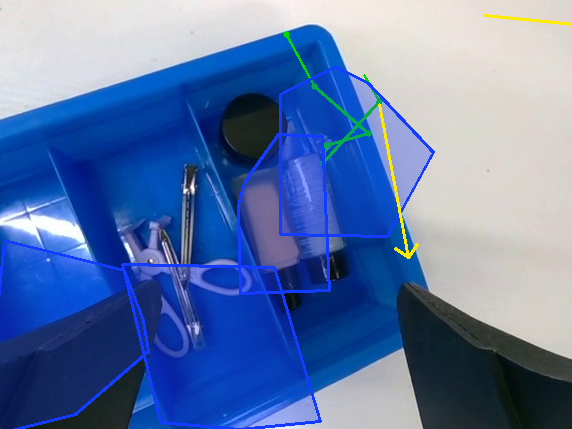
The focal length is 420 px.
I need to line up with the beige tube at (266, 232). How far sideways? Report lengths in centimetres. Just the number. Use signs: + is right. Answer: -1.3
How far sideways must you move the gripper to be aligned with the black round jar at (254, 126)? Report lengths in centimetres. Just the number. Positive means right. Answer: -2.1
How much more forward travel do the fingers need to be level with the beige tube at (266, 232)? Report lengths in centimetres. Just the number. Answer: 10.3
